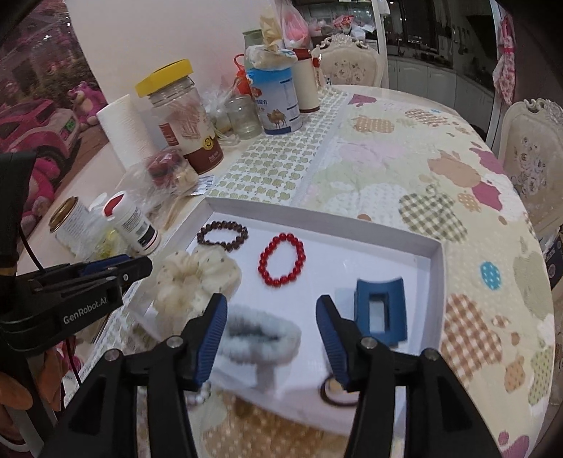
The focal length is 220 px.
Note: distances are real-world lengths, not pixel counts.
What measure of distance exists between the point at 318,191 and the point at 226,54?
0.660 metres

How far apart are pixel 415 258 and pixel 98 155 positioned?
0.581 meters

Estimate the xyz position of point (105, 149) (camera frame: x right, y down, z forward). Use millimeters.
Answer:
(-370, -178, 338)

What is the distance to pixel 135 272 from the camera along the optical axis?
150 mm

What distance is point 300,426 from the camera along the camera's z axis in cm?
14.1

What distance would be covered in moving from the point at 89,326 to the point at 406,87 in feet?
11.566

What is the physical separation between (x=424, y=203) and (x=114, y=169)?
593mm

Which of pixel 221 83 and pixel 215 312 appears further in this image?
pixel 221 83

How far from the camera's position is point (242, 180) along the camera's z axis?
399 mm

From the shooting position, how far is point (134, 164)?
0.372 meters

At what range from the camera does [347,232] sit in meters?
0.262

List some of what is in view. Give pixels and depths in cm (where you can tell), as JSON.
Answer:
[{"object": "gold charm", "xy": [335, 385]}, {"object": "white tray", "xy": [315, 218], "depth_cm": 27.1}, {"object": "patterned cloth", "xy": [423, 175], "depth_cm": 32.5}, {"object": "brown bead bracelet", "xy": [223, 232]}, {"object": "pale blue fuzzy scrunchie", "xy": [259, 337], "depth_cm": 17.5}, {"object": "red bead bracelet", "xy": [282, 260]}]

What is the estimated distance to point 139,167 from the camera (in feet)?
1.136

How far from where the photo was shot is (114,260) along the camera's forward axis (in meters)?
0.160

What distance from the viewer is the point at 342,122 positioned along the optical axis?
498 mm

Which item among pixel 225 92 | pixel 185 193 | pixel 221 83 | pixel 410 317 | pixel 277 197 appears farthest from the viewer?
pixel 221 83

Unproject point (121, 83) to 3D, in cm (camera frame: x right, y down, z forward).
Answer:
(-35.1, -34.0, 31.8)
